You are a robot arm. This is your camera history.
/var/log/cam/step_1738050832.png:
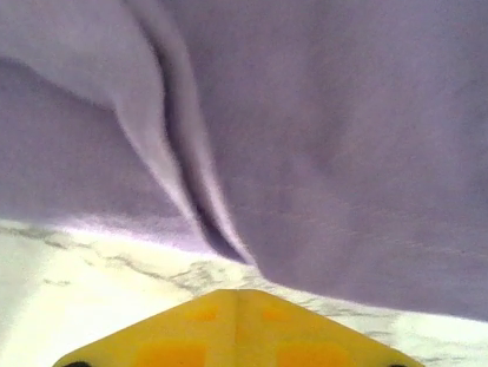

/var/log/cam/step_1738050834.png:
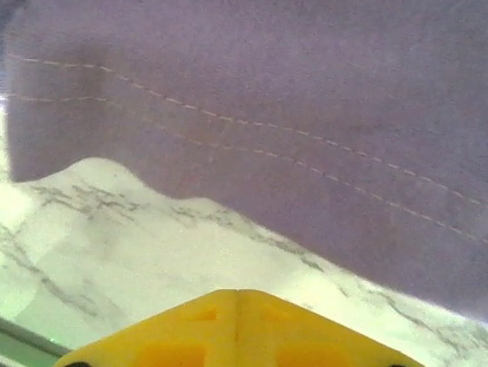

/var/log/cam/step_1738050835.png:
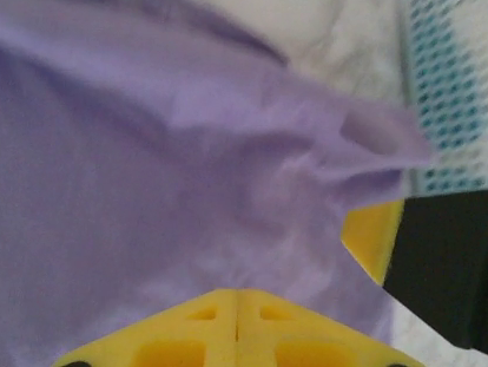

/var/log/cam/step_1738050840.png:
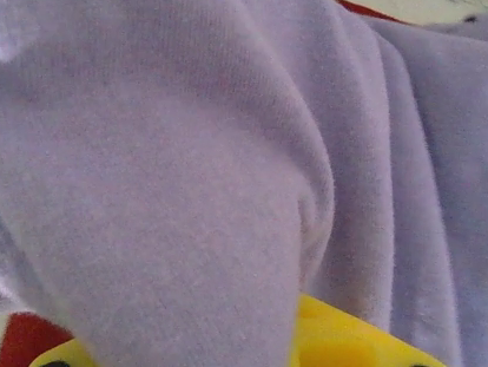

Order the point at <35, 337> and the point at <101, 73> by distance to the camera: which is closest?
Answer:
the point at <101, 73>
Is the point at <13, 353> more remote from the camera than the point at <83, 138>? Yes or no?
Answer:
yes
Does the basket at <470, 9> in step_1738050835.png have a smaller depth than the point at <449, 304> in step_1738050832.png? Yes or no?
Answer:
no
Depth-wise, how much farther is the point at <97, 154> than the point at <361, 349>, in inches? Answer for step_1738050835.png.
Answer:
approximately 4.7 in
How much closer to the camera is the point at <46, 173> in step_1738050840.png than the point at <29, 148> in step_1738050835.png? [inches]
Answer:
4.5 in
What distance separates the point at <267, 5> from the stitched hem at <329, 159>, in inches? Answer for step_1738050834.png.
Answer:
approximately 1.4 in
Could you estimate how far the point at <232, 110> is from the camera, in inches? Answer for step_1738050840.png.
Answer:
approximately 2.7 in
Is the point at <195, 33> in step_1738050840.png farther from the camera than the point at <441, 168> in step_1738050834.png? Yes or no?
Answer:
no
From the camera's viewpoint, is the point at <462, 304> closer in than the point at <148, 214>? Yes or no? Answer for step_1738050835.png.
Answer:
yes
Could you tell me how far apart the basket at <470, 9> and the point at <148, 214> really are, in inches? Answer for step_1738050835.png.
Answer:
approximately 11.0 in
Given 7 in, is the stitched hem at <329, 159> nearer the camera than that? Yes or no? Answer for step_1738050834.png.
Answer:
yes
